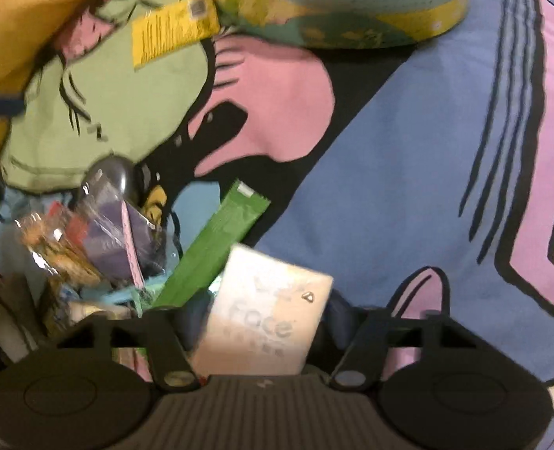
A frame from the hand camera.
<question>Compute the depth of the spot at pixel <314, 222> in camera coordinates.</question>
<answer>6.4 inches from the camera.</answer>
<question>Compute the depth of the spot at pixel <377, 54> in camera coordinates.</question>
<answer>Close to 6.8 inches.</answer>
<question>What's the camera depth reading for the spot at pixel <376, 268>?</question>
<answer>It's about 5.9 inches away.</answer>
